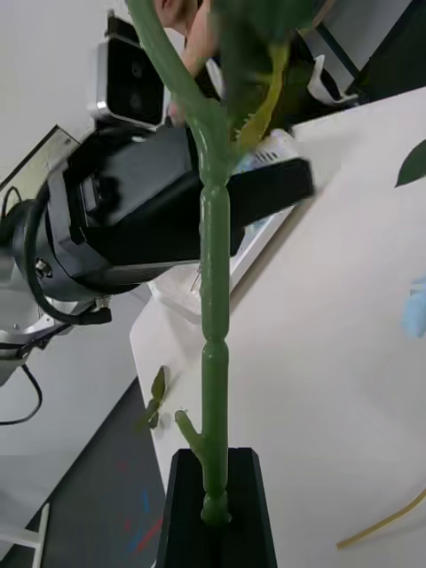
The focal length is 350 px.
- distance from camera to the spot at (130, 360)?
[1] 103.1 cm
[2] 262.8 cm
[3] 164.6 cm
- [2]
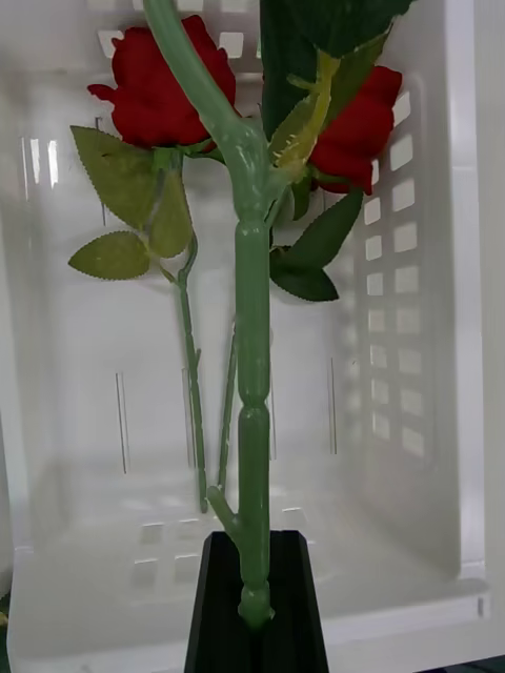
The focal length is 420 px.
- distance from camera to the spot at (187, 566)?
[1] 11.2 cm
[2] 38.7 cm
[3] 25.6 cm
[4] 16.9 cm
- [3]
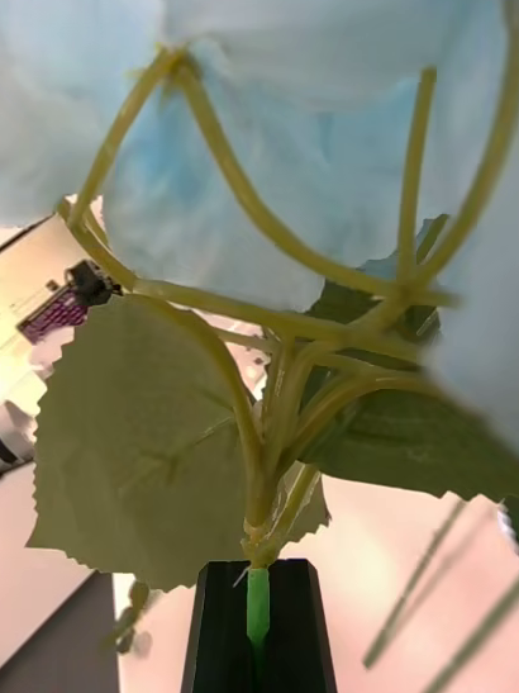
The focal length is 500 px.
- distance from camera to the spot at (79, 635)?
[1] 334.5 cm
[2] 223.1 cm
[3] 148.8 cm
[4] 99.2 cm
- [2]
